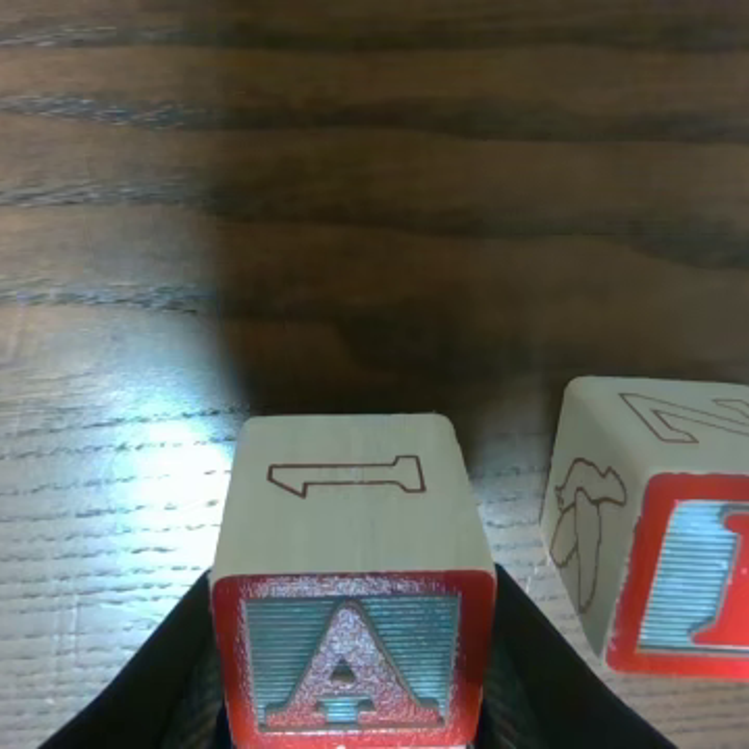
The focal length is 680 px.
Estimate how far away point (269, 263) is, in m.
0.099
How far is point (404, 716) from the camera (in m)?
0.079
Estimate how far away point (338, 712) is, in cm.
7.8
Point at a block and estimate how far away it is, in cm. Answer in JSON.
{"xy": [716, 512], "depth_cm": 7.8}
